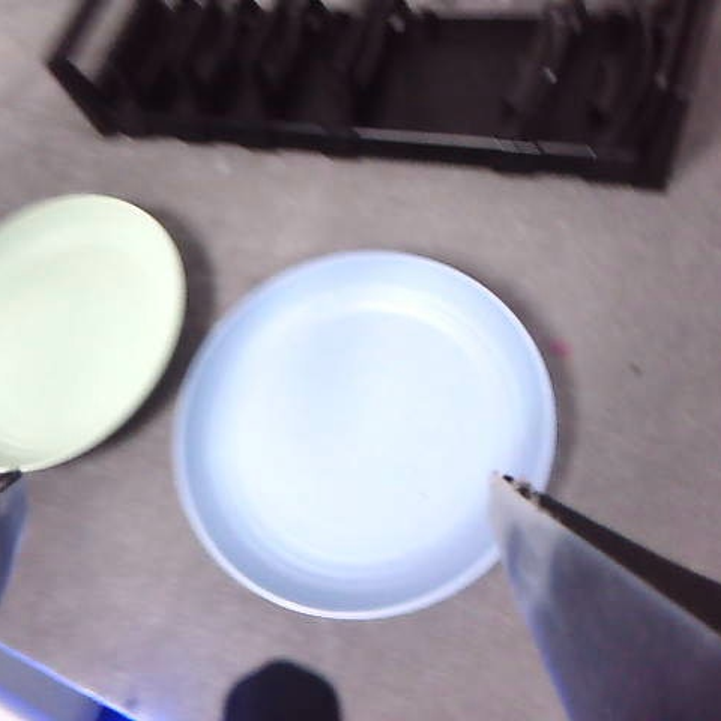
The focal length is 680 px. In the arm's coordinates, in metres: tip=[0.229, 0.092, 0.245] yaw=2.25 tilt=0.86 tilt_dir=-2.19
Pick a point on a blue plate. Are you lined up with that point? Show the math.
Blue plate: pixel (367, 428)
Spot straight below the gripper: (408, 605)
Offset right in the image ≈ -0.016 m
Offset up in the image ≈ 0.094 m
Image right, in the arm's axes = (cos(yaw), sin(yaw)) = (cos(2.25), sin(2.25)) = (-0.628, 0.778)
Image up, in the arm's axes = (-sin(yaw), cos(yaw)) = (-0.778, -0.628)
Move = offset right · image right + offset up · image up = -0.016 · (-0.628, 0.778) + 0.094 · (-0.778, -0.628) = (-0.063, -0.071) m
Target = tip + move = (0.229, 0.092) + (-0.063, -0.071) = (0.166, 0.021) m
Distance to move = √((-0.063)² + (-0.071)²) = 0.095 m
Lined up (within 0.02 m)? 0.095 ≥ 0.02, so no
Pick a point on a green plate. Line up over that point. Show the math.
Green plate: pixel (51, 331)
Spot straight below the gripper: (408, 605)
Offset right in the image ≈ -0.236 m
Offset up in the image ≈ 0.189 m
Image right, in the arm's axes = (cos(yaw), sin(yaw)) = (cos(2.25), sin(2.25)) = (-0.628, 0.778)
Image up, in the arm's axes = (-sin(yaw), cos(yaw)) = (-0.778, -0.628)
Move = offset right · image right + offset up · image up = -0.236 · (-0.628, 0.778) + 0.189 · (-0.778, -0.628) = (0.001, -0.302) m
Target = tip + move = (0.229, 0.092) + (0.001, -0.302) = (0.230, -0.210) m
Distance to move = √(0.001² + (-0.302)²) = 0.302 m
Lined up already (within 0.02 m)? 0.302 ≥ 0.02, so no
